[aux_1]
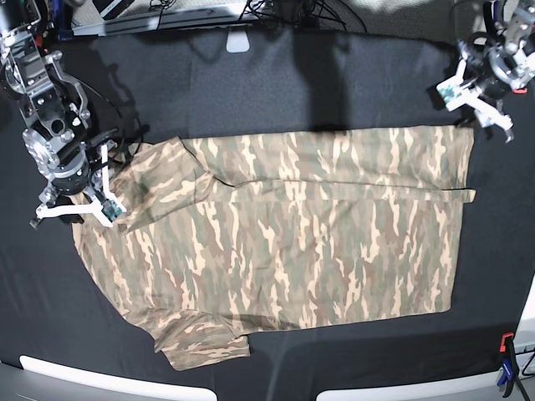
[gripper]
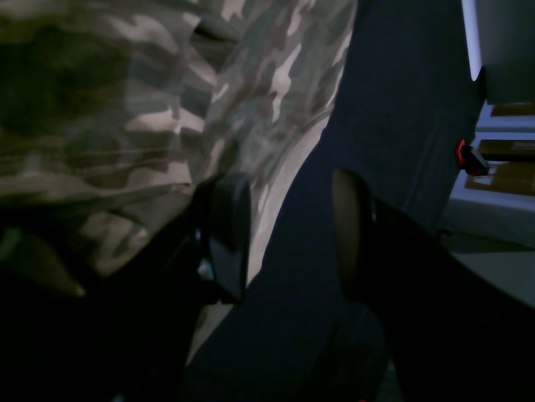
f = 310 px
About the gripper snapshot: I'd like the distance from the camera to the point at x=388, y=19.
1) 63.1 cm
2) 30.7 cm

2

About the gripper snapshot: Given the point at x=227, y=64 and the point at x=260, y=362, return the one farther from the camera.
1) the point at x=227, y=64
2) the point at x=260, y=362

2

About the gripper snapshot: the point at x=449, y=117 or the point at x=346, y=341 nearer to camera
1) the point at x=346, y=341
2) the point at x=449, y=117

1

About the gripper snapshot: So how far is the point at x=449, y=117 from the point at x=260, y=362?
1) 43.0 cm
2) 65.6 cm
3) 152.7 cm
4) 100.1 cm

1

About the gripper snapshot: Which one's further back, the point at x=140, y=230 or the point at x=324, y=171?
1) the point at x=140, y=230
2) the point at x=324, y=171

2

